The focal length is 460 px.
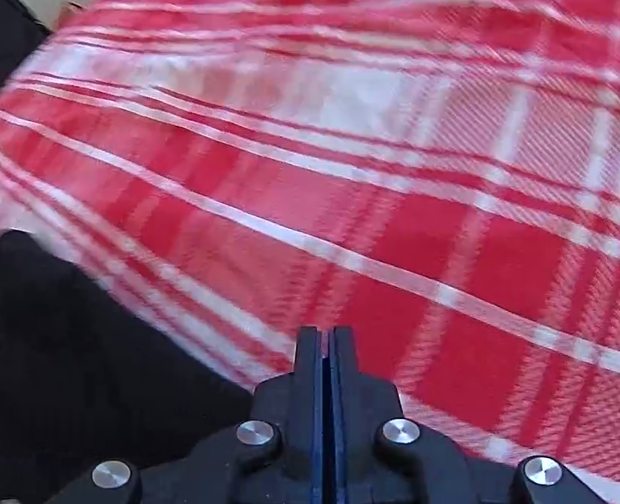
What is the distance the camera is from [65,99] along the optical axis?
1.140 feet

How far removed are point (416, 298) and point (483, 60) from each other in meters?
0.125

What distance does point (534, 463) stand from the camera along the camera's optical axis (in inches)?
2.72

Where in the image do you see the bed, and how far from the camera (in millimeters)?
[539, 148], 169 millimeters

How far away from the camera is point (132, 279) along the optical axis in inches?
8.77

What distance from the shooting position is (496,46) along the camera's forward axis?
202mm

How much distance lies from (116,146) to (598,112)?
281 mm

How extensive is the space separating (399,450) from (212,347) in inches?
4.96

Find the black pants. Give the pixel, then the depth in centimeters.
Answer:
(49, 352), 19.4 centimeters

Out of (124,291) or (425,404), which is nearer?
(425,404)

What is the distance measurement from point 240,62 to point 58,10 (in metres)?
1.939

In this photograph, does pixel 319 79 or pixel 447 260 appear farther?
pixel 319 79

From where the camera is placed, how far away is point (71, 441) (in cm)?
17.0

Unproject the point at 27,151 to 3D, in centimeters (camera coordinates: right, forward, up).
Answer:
(-23.7, 32.8, 8.0)

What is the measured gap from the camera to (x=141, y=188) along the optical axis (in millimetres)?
253

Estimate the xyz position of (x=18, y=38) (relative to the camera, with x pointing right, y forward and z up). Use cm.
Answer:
(-113.0, 137.9, 79.1)

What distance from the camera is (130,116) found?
0.969 ft

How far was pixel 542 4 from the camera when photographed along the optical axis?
0.664 feet

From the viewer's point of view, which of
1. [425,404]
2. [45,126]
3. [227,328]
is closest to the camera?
[425,404]
